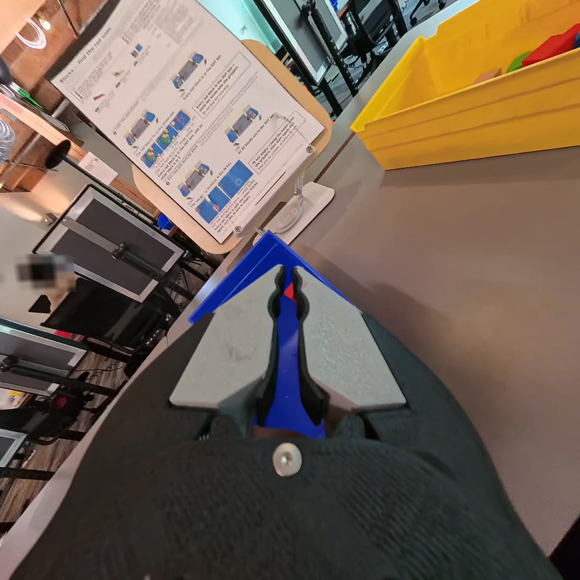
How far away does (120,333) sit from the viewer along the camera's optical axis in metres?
2.01

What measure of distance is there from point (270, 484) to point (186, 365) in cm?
4.2

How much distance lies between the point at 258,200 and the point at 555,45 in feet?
1.43

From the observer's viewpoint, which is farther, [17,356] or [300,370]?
[17,356]

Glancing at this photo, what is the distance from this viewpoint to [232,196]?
455mm

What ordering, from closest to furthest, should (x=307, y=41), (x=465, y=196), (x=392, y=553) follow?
(x=392, y=553)
(x=465, y=196)
(x=307, y=41)

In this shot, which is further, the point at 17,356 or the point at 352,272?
the point at 17,356

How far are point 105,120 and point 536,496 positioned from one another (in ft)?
2.39

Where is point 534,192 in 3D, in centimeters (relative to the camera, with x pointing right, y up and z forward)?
(26.0, 10.3, 25.9)

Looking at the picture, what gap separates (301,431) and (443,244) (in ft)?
0.93

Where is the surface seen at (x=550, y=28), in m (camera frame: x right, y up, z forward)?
(0.343, 0.344, 0.321)

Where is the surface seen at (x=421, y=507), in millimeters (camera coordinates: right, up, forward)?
(24, -39, 44)

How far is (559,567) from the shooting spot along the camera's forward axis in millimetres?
140

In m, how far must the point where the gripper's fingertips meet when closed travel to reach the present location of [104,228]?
0.82

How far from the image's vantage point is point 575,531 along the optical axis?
0.14 meters

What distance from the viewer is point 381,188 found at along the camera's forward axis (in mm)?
435

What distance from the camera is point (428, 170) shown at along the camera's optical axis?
382 millimetres

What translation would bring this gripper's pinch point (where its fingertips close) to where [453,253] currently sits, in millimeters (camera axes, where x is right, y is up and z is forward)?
(190, 28, 130)

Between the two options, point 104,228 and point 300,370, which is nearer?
point 300,370

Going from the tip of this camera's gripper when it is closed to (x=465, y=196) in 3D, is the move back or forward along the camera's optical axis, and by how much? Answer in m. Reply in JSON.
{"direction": "forward", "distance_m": 0.160}

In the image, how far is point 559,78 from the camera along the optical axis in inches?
8.42

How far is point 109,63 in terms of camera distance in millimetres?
448

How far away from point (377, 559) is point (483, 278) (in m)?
0.28

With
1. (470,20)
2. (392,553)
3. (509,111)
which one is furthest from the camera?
(470,20)

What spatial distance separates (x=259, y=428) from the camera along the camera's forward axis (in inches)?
12.45

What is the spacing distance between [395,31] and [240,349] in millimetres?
4460

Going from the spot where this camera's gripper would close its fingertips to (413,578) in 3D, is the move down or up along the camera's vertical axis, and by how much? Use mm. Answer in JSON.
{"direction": "down", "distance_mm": 58}
